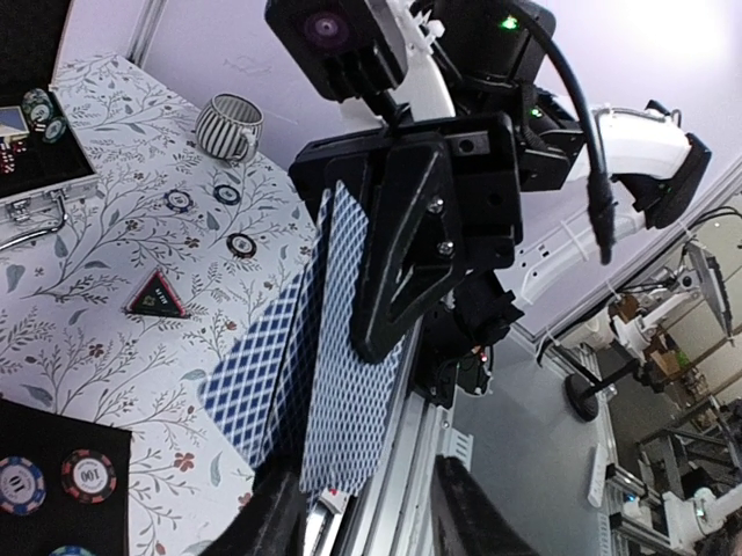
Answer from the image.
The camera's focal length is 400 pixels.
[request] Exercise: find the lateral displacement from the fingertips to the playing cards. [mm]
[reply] left: 9
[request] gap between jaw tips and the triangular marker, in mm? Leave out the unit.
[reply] 334
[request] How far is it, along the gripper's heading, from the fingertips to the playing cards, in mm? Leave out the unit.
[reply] 21
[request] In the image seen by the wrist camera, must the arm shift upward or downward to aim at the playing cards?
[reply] up
